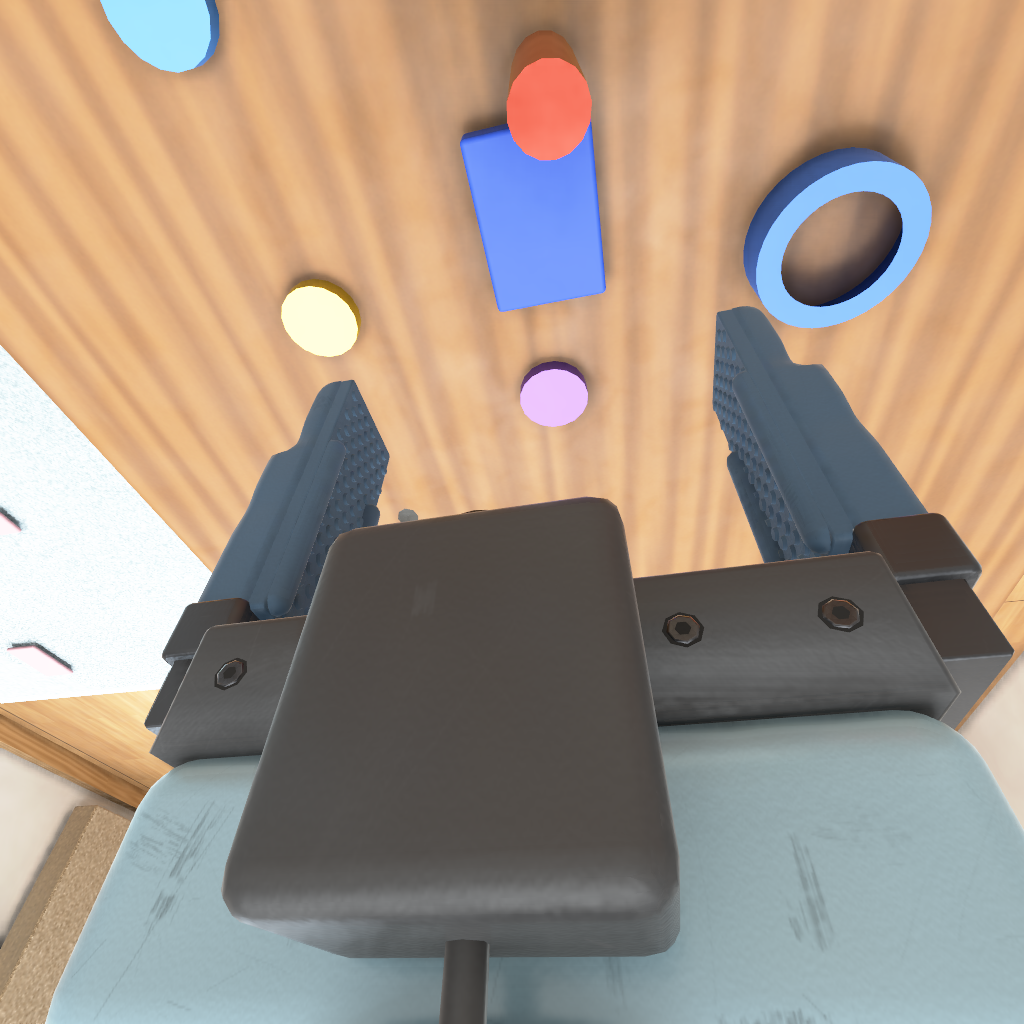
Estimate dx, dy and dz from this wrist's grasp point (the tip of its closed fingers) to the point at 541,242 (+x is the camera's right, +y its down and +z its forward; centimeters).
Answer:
(0.6, -8.1, 8.3)

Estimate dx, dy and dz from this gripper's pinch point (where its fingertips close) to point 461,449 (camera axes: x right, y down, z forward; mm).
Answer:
(-36, -4, 179)

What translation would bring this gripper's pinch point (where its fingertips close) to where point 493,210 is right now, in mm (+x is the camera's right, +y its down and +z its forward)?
(-14, -90, 75)

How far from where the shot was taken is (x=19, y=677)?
1130 mm

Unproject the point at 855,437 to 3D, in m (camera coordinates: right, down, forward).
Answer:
(0.059, -0.013, 0.097)

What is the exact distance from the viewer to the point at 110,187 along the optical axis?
0.237m

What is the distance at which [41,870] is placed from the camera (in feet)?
8.515

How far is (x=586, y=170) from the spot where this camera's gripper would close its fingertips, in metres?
0.121

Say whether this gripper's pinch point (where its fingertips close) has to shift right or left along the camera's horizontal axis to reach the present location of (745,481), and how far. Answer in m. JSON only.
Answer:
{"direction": "right", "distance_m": 0.046}

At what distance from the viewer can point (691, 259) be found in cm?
25.3

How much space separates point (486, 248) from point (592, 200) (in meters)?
0.047

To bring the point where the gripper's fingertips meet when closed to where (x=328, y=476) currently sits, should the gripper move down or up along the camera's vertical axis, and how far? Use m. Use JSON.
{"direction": "down", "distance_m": 0.025}

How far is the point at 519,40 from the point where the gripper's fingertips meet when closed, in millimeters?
143

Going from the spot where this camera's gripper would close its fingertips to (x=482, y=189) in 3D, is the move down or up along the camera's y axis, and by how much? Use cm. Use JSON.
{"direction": "up", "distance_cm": 9.5}

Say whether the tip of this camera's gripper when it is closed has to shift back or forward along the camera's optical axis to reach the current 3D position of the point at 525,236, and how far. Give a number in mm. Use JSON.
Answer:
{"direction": "forward", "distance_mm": 82}

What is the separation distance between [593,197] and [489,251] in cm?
4.7

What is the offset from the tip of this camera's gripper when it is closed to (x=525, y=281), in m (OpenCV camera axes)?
(0.000, -0.069, 0.095)

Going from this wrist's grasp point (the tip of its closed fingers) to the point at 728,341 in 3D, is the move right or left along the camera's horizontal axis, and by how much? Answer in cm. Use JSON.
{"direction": "right", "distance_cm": 4.4}

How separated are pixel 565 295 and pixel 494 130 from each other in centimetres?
7.0

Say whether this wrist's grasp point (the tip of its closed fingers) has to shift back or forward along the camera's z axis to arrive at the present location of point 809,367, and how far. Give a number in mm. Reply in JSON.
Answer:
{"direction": "back", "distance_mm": 41}
